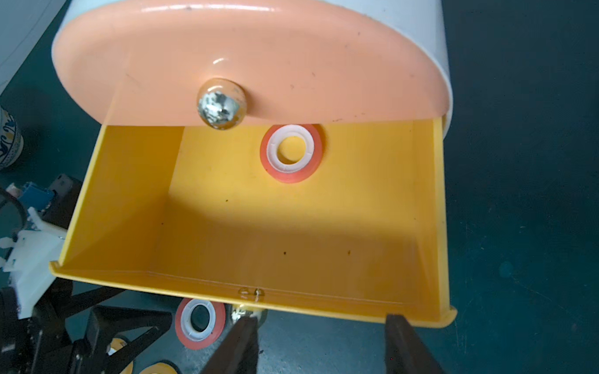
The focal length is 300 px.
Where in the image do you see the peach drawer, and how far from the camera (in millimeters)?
[293, 48], 105 millimeters

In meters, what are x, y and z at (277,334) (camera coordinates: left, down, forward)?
(0.021, 0.140, 0.313)

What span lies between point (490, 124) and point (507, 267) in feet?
0.469

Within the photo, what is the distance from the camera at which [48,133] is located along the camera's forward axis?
44.8cm

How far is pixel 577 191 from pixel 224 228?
1.144 ft

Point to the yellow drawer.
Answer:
(201,276)

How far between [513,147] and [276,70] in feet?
1.020

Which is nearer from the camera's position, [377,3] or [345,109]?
[377,3]

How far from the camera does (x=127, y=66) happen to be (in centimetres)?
12.4

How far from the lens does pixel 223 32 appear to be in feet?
0.335

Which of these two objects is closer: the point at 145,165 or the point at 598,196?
the point at 145,165

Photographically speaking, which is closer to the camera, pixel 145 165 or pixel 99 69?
pixel 99 69

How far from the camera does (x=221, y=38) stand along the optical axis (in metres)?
0.105

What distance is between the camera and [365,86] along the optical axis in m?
0.119

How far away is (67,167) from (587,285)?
2.039ft

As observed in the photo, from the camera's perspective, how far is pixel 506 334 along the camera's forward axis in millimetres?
274

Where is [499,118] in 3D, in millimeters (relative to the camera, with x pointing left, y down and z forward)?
(-226, -73, 322)

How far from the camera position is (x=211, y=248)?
275 millimetres

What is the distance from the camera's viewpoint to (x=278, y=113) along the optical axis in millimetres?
137
